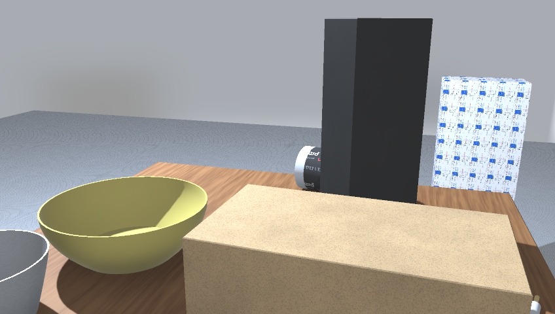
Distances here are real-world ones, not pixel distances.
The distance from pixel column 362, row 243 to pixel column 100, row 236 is 240 millimetres.
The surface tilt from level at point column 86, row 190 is 81°.
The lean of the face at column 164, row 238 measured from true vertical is 16°.
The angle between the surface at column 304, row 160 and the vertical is 36°.
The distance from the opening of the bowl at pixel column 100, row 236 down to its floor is 54 millimetres.
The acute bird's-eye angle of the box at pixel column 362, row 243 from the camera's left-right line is 19°.
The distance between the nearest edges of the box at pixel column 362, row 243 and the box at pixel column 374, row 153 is 70 millimetres.
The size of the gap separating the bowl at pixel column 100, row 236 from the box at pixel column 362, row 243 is 48 millimetres.
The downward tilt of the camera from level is 16°.
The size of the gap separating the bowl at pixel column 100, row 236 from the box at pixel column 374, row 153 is 139 millimetres.
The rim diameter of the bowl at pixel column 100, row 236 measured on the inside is 171 millimetres.
